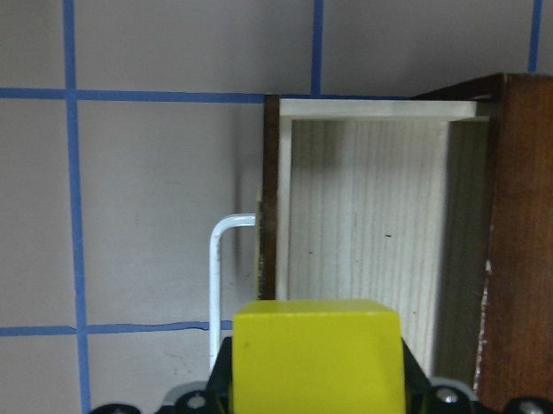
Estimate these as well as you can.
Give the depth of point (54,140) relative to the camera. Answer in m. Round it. about 0.41 meters
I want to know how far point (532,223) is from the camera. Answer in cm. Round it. about 25 centimeters
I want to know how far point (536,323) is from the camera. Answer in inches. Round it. about 10 inches
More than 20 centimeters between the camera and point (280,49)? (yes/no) yes
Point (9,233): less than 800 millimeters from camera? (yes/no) yes
